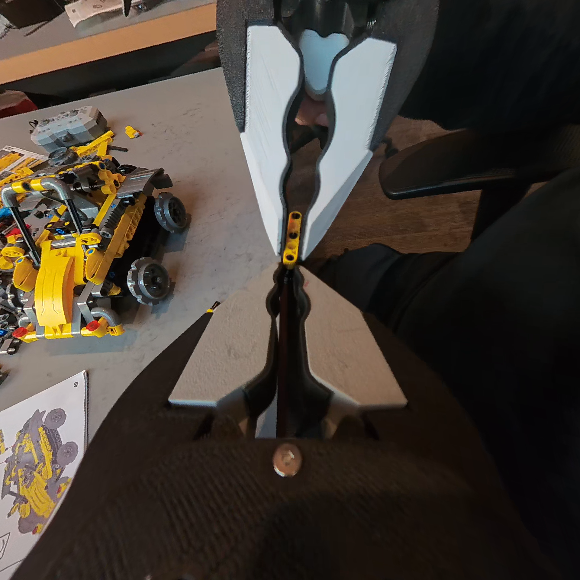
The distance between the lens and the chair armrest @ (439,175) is 281 millimetres.
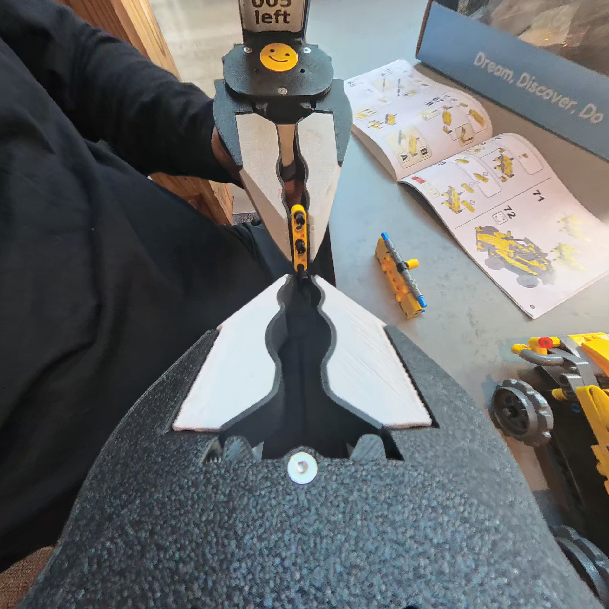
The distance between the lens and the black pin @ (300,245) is 144 millimetres.
